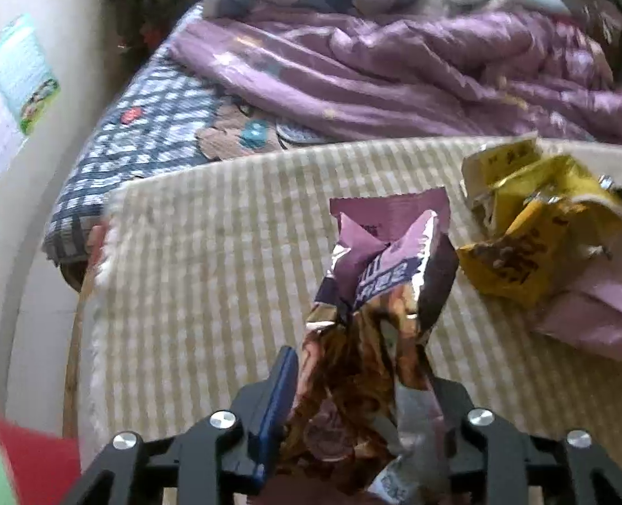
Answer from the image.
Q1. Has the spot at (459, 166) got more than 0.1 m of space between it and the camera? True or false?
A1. true

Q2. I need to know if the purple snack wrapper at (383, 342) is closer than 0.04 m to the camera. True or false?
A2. false

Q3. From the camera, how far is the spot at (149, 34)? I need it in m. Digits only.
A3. 1.923

